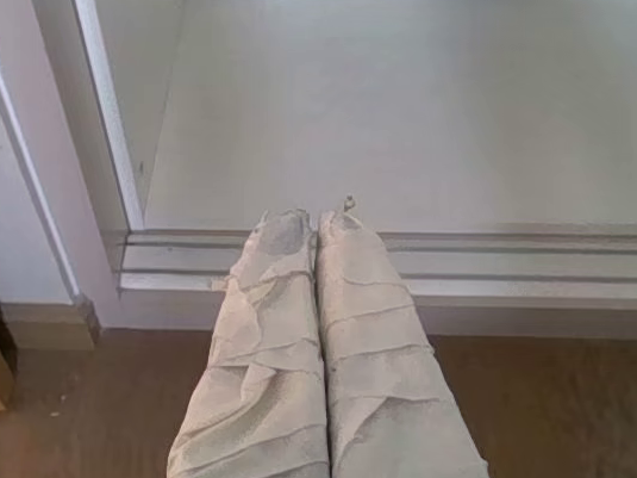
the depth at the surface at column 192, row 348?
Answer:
86.4 cm
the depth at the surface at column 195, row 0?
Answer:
120.8 cm
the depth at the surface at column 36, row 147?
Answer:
64.1 cm
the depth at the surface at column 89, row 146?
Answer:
71.7 cm
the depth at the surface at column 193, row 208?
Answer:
92.3 cm
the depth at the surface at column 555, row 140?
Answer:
101.3 cm
